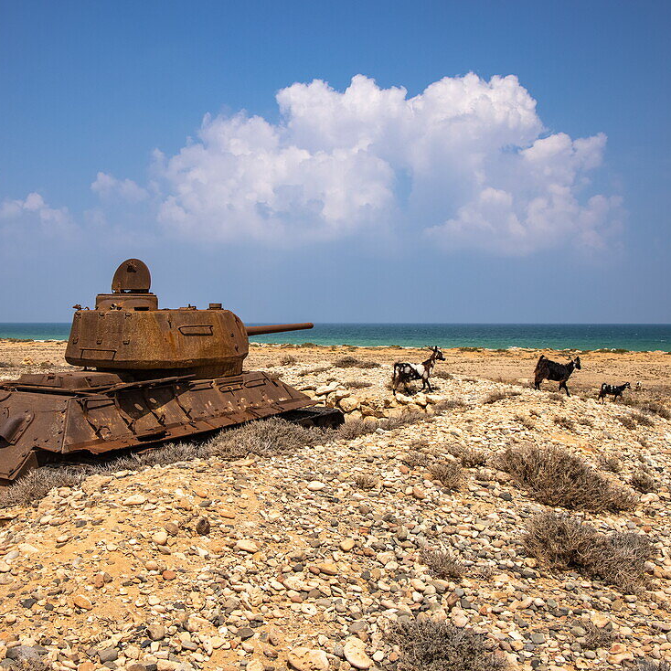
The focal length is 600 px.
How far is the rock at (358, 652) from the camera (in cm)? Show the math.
Endpoints: (350, 636), (365, 669)
Actual size: about 30.4 cm
Apparent size = sqrt((365 - 350)^2 + (669 - 636)^2) = 36 px
Distance from the camera = focal length * actual size / apparent size = 600 * 30.4 / 36 = 506.7 cm
